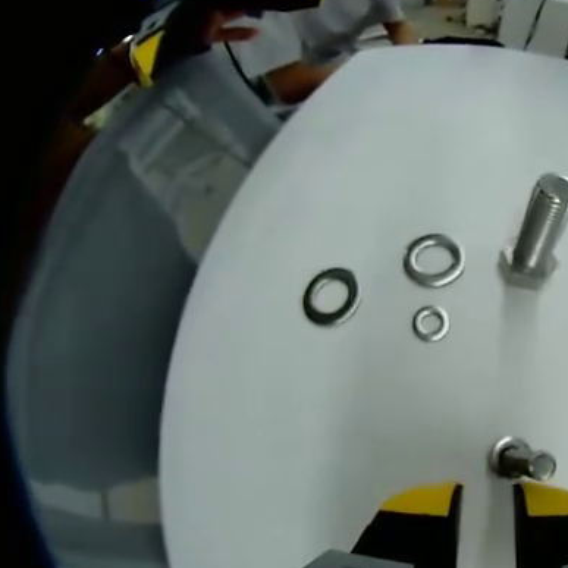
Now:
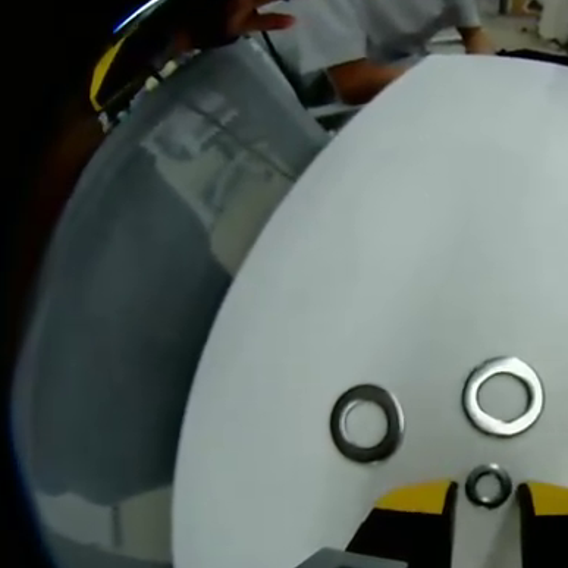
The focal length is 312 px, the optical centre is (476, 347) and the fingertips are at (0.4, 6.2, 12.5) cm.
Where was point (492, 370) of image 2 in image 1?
[425, 243]
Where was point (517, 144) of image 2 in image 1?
[438, 110]
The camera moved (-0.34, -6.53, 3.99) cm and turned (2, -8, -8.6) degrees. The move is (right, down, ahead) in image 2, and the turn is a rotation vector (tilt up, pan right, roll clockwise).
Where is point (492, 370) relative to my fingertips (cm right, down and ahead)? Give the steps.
Match in image 1: (425, 243)
Lens distortion: small
Corrected for the turn = (425, 243) rotated by (-2, 8, 8.6) degrees = (484, 253)
Disparity in y = 253 − 370 = -117 px
Pixels from centre = 253 − 347 = -94 px
Depth = (focal length × move down − pixels from centre × move ahead) / disparity = (312 × (-6.53) − (-94) × 3.99) / (-117) = (-2037.36 − (-375.06)) / (-117) = -1662.3 / (-117) = 14.2 cm
Right of the camera = (x − centre x) × depth / focal length = (492 − 476) × 14.2 / 312 = 0.7 cm
Down from the camera = (y − centre y) × depth / focal length = (370 − 347) × 14.2 / 312 = 1.0 cm
From the fingertips = (right, down, depth) − fingertips = (0.7, 1.0, 14.2) − (0.4, 6.2, 12.5) = (0.3, -5.2, 1.7) cm
Between the fingers? no
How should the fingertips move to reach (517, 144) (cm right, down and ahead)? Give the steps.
Match in image 1: (438, 110)
Lens distortion: too large to triangulate
Estimated depth ≈ 19.2 cm
Right of the camera ≈ 3.0 cm
Down from the camera ≈ -14.9 cm
From the fingertips = (right, down, depth) − fingertips = (3.0, -14.9, 19.2) − (0.4, 6.2, 12.5) = (2.6, -21.1, 6.7) cm
Between the fingers? no
